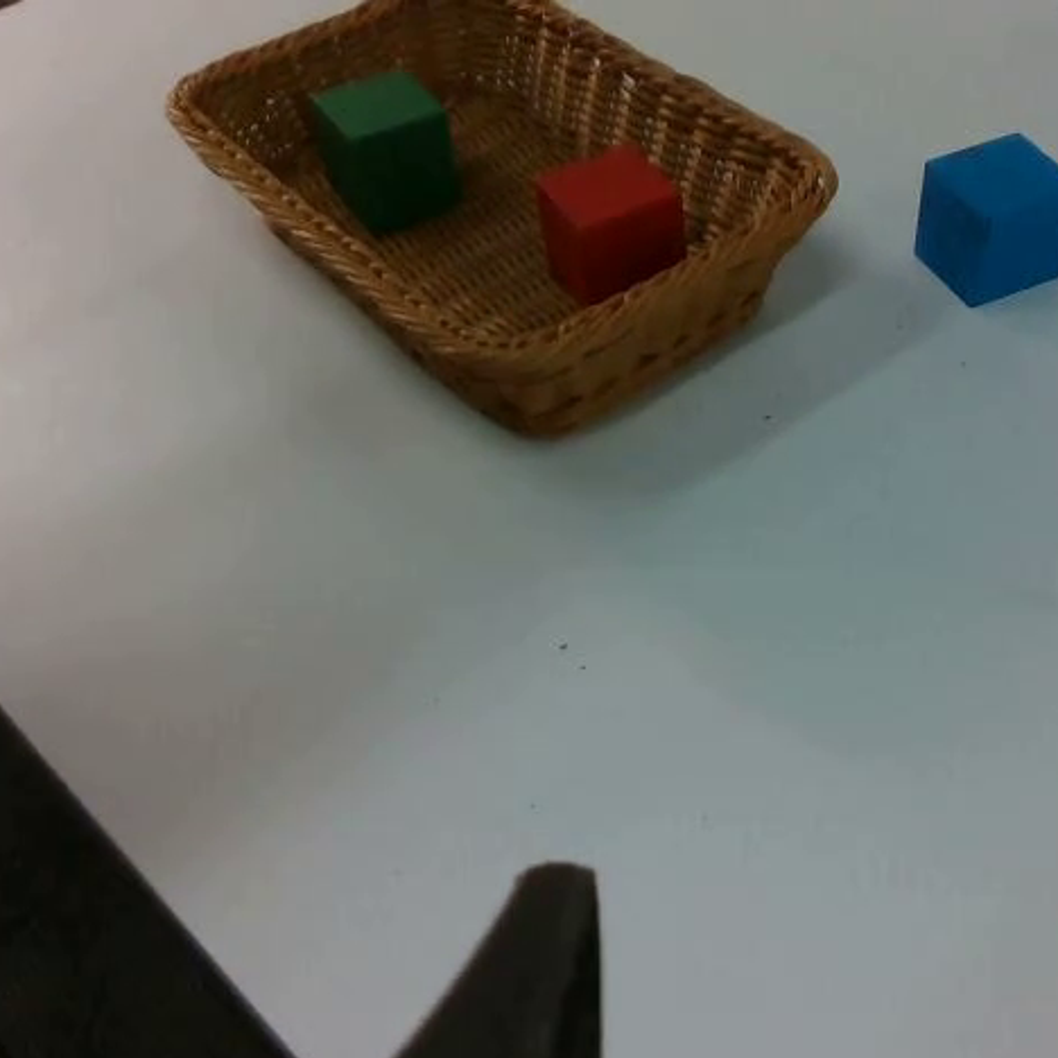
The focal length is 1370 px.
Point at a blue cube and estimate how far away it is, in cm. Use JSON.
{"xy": [998, 204], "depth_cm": 59.1}
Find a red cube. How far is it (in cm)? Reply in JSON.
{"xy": [609, 209], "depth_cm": 57.7}
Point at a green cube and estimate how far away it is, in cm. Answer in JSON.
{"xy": [383, 134], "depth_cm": 63.2}
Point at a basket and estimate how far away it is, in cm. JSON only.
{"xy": [539, 89], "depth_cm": 70.8}
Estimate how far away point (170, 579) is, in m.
0.534
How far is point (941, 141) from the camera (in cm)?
71.5
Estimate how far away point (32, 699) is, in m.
0.498
